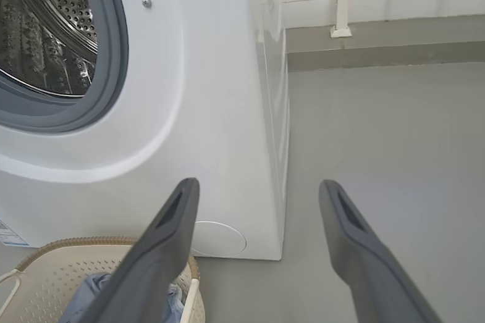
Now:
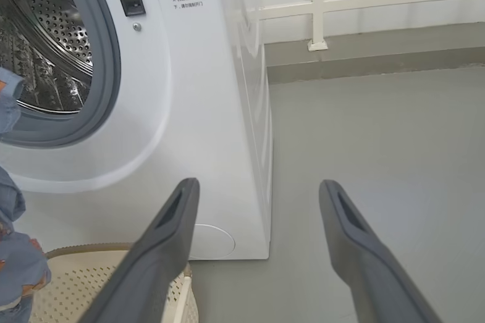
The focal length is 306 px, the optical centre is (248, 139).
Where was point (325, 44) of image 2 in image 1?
[349, 31]
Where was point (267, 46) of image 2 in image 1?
[288, 30]
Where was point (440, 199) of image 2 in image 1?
[469, 204]
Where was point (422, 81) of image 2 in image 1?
[451, 75]
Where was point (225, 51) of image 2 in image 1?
[246, 33]
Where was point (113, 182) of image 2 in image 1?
[120, 173]
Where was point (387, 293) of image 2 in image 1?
on the gripper
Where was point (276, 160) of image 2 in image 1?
[292, 153]
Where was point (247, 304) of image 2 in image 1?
[257, 306]
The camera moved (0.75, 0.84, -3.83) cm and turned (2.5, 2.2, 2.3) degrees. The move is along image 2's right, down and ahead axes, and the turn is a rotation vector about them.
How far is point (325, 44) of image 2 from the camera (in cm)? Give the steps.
Match in image 1: (349, 31)
Lens distortion: small
With the camera's turn undone = (349, 31) rotated by (-2.5, -2.2, -2.3) degrees = (331, 43)
Parallax in x = 331 - 325 = 6 px, too small to triangulate
Depth by eye: about 109.3 cm
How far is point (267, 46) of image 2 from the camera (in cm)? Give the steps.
Match in image 1: (288, 30)
Lens distortion: small
With the camera's turn undone = (288, 30) rotated by (-2.5, -2.2, -2.3) degrees = (272, 44)
Parallax in x = 272 - 267 = 5 px, too small to triangulate
Depth by eye: about 118.7 cm
